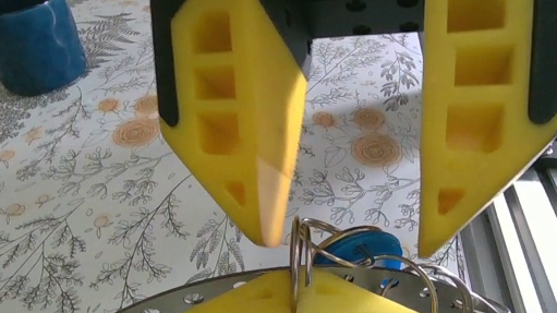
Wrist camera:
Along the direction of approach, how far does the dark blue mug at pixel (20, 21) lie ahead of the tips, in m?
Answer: 0.297
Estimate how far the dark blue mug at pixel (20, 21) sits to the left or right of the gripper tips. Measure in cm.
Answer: left: 23.2
